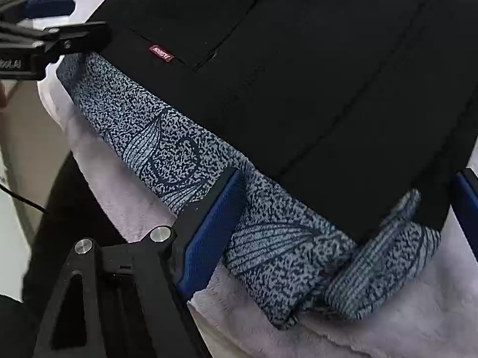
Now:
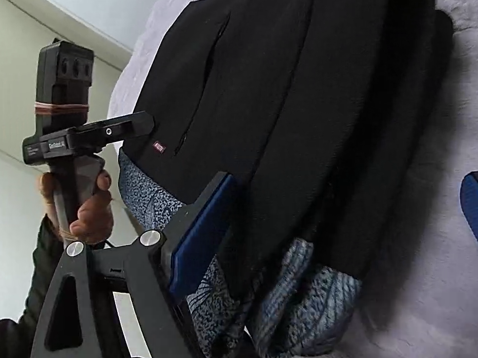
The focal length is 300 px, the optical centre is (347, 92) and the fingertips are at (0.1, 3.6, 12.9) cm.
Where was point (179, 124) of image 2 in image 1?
[203, 35]
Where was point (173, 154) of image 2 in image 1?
[190, 68]
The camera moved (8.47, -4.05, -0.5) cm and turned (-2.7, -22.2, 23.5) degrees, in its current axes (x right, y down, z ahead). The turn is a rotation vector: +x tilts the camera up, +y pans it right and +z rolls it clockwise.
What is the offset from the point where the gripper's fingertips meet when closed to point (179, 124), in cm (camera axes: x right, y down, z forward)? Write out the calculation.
Match in image 1: (203, 35)
Lens distortion: large, but it has little effect on this depth
Without the rotation = (203, 35) rotated by (2.7, 22.2, -23.5) degrees = (314, 61)
Disparity in x = 314 − 179 = 135 px
Pixels from centre = 314 − 347 = -33 px
Depth = (focal length × move right − pixels from centre × move ahead) / disparity = (300 × 8.47 − (-33) × (-0.5)) / 135 = (2541 − 16.5) / 135 = 2524.5 / 135 = 18.7 cm
Right of the camera ≈ -11.9 cm
Down from the camera ≈ 2.2 cm
From the fingertips = (right, down, depth) − fingertips = (-11.9, 2.2, 18.7) − (0.1, 3.6, 12.9) = (-12.0, -1.4, 5.8) cm
Between the fingers? no
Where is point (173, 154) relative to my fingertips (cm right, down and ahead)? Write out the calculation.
Match in image 1: (190, 68)
Lens distortion: too large to triangulate
Depth ≈ 17.1 cm
Right of the camera ≈ -11.5 cm
Down from the camera ≈ 4.1 cm
From the fingertips = (right, down, depth) − fingertips = (-11.5, 4.1, 17.1) − (0.1, 3.6, 12.9) = (-11.6, 0.5, 4.2) cm
Between the fingers? no
